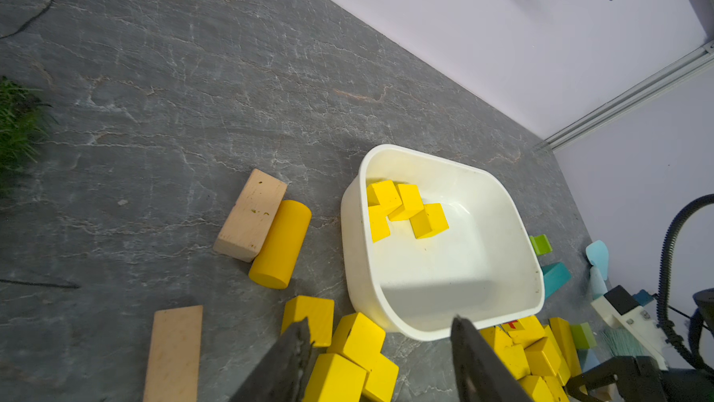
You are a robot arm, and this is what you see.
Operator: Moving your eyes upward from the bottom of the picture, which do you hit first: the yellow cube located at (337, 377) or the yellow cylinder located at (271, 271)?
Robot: the yellow cube
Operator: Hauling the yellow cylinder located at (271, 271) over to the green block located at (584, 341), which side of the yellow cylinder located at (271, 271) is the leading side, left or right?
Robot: right
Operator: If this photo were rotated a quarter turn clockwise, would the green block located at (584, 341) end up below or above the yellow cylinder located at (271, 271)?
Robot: below
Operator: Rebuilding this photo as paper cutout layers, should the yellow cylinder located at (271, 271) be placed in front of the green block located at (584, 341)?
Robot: yes
